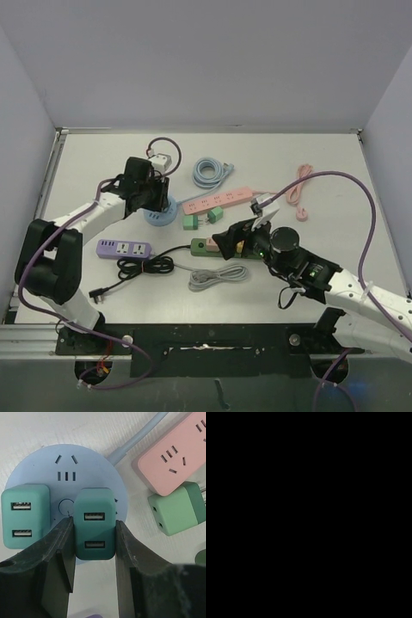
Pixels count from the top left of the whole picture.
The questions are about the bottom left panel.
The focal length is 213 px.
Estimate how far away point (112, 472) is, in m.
0.184
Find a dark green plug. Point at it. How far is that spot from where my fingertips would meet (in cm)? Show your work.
Where the fingertips would meet: at (96, 522), depth ≈ 15.0 cm
Dark green plug: at (95, 510), depth ≈ 12.5 cm
Forward = object depth − fingertip depth = 12.5 − 15.0 = -2.5 cm
Right of the fingertips ≈ 0.0 cm
Down from the fingertips ≈ -1.0 cm
Straight-line distance = √(forward² + right² + down²) = √((-2.5)² + 0.0² + (-1.0)²) = 2.7 cm
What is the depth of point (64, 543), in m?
0.098
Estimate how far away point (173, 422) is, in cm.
21.2
